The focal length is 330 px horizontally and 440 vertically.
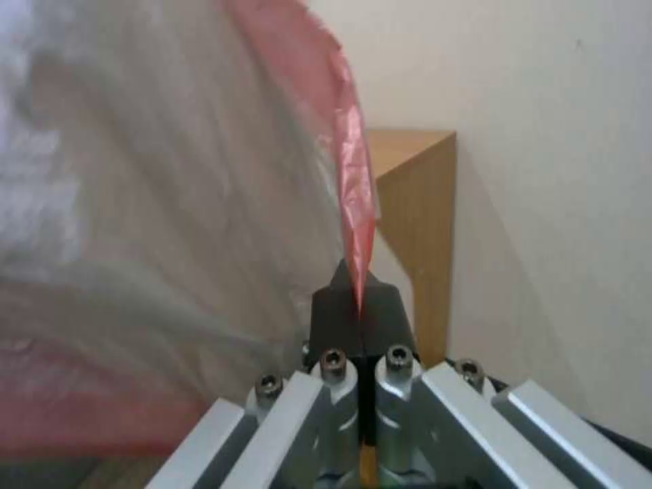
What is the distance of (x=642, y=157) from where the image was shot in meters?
0.481

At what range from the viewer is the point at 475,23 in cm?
56.8

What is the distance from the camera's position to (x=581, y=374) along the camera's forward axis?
602mm

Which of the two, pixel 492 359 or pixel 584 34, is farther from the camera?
pixel 492 359

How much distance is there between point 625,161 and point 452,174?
25.4 centimetres

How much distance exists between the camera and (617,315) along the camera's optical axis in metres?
0.547

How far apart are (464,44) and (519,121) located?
14.2 cm

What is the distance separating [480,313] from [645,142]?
34.1 centimetres

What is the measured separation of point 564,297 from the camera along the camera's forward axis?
588mm

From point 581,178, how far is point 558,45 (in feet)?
0.536

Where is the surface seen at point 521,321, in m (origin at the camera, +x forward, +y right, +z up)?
(0.646, 0.388, -0.109)

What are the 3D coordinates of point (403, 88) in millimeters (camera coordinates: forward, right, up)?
(675, 161, 246)

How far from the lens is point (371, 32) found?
686 millimetres

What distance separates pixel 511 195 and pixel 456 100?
168 millimetres

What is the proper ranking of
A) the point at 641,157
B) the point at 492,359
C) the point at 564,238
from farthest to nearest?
the point at 492,359 > the point at 564,238 > the point at 641,157

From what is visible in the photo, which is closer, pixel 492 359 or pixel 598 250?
pixel 598 250

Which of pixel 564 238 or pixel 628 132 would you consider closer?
pixel 628 132

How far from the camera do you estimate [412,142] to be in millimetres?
562

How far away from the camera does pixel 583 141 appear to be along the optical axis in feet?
1.696

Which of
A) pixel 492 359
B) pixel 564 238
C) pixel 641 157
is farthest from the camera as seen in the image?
pixel 492 359

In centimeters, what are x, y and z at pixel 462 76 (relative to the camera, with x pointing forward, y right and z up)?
(60.2, 25.4, 23.8)

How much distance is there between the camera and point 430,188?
0.547 meters

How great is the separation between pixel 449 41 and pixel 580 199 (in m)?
0.303
